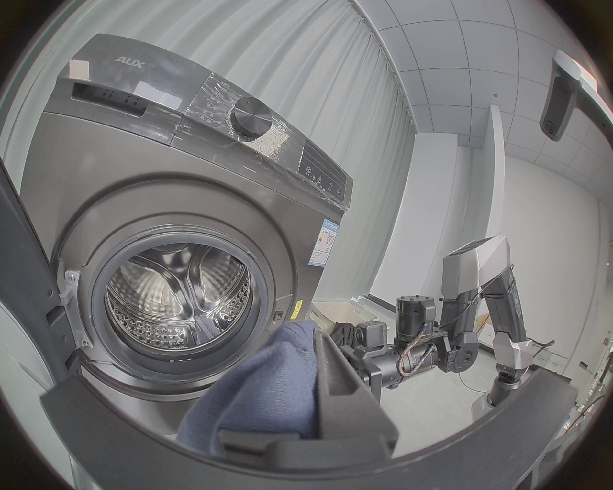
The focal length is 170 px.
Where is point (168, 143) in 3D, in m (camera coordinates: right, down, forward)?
(-0.159, -0.117, 0.140)

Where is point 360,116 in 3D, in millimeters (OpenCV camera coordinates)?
(441, -1051, 1125)

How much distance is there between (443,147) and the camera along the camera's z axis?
1.93 meters

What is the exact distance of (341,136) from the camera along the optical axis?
1.05 meters

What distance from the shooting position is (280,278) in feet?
1.12

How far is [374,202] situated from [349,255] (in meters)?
0.63

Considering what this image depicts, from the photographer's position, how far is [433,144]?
80.23 inches

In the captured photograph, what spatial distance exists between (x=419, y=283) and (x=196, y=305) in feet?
8.07

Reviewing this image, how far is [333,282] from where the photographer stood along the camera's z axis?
159.6cm

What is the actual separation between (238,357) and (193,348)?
0.379 ft

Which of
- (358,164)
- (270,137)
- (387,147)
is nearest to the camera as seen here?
(270,137)

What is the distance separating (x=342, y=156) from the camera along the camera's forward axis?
112.3cm

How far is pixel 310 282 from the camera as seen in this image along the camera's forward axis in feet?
1.32

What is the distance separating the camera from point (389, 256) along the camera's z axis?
7.576ft

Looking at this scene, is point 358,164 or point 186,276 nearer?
point 186,276

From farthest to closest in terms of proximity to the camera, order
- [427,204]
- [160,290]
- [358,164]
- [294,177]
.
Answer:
[427,204] → [358,164] → [160,290] → [294,177]

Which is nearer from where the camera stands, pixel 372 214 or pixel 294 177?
pixel 294 177

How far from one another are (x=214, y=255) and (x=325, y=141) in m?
0.94

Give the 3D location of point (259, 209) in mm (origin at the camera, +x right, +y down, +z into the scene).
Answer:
(-75, -56, 256)

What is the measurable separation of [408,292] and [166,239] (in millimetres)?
2548

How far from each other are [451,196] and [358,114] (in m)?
1.84

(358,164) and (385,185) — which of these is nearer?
(358,164)

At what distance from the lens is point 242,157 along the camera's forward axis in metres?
0.21
